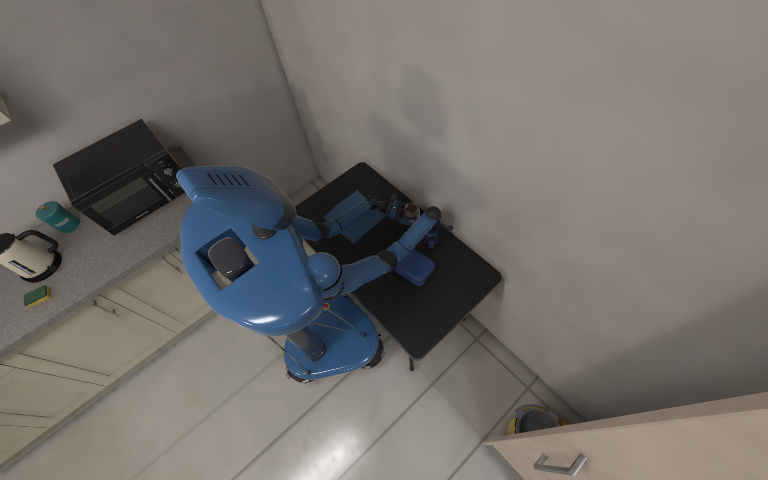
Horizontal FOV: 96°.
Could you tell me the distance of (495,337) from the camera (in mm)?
2275

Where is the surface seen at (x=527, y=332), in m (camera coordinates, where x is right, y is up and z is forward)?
(0.777, -0.501, 1.887)

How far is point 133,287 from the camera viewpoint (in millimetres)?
1833

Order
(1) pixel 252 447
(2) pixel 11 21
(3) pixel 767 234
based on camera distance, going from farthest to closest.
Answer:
(1) pixel 252 447
(2) pixel 11 21
(3) pixel 767 234

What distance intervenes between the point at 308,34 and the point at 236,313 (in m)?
1.43

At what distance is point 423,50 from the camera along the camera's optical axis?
1192mm

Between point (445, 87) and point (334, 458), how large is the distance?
79.00 inches

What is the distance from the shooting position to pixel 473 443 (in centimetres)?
198.0

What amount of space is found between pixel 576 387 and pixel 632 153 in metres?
1.45

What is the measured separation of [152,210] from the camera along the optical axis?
1.82 meters

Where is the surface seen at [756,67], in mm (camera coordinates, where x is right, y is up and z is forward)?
(646, 299, 604)

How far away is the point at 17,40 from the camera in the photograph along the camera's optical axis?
55.41 inches

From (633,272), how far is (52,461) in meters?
3.19

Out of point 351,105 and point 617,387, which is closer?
point 617,387

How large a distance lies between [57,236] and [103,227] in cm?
34.7

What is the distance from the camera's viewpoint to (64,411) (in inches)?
80.43

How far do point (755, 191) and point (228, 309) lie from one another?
4.251ft

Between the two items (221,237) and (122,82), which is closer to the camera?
(221,237)

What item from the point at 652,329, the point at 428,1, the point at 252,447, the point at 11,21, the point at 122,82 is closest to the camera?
the point at 428,1

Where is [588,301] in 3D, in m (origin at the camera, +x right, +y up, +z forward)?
(0.784, -0.236, 1.335)

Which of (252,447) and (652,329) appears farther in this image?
(252,447)

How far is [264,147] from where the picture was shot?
2536mm

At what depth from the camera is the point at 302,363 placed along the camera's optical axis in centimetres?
201.6
